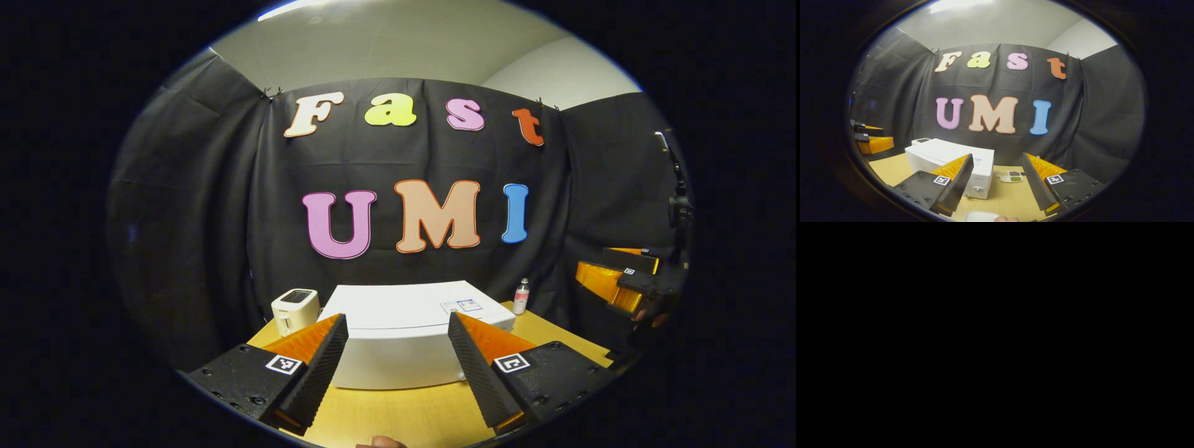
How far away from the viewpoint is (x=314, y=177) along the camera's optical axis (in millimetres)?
726

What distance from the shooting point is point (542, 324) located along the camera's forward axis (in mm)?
528

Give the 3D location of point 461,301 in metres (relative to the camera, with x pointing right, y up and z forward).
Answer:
(0.143, -0.188, 0.406)

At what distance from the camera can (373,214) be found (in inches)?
29.01

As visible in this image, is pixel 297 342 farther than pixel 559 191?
No

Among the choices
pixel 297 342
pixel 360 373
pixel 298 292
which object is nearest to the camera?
pixel 297 342

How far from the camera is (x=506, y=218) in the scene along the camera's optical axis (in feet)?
2.491

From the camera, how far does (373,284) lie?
0.753 meters

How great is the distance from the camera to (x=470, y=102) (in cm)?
75.4

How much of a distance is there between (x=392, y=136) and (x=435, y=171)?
23.8 cm

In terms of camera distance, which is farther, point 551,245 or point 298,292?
point 551,245

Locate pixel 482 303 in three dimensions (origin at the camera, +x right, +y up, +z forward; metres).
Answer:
(0.185, -0.188, 0.379)

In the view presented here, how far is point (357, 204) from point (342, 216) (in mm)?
79

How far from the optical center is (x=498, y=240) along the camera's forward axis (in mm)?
764

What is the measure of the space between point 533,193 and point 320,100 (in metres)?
1.123

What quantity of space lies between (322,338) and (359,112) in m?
0.915

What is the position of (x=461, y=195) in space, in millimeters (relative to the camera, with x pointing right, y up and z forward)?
(247, 142, 738)

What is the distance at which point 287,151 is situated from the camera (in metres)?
0.710

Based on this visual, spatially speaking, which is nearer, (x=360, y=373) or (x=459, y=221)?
(x=360, y=373)

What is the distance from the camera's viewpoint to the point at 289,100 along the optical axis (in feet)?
2.297

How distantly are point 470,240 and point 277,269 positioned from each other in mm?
823

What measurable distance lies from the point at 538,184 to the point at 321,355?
104.6cm

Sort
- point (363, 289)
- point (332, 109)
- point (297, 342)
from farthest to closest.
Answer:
point (332, 109) > point (363, 289) > point (297, 342)
